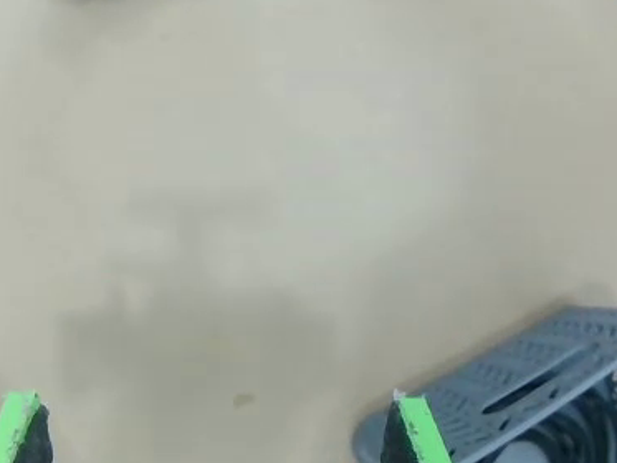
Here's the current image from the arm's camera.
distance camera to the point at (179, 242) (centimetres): 35.3
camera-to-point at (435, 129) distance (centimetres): 39.3
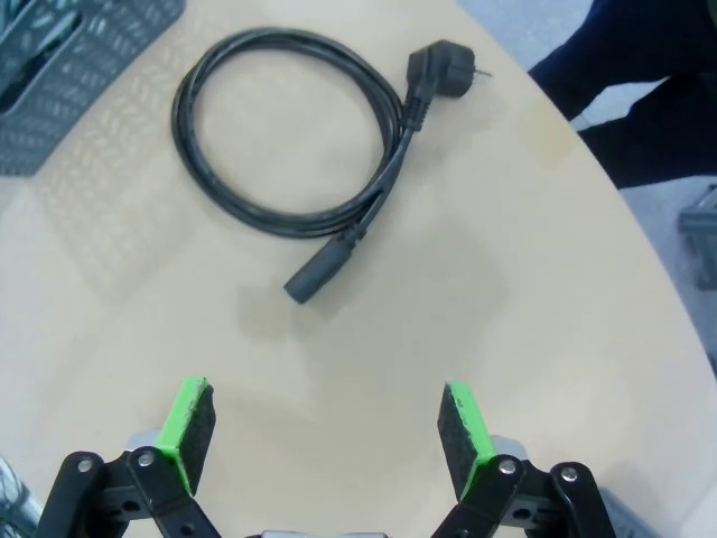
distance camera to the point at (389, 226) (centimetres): 26.3
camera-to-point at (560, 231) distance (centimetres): 26.3
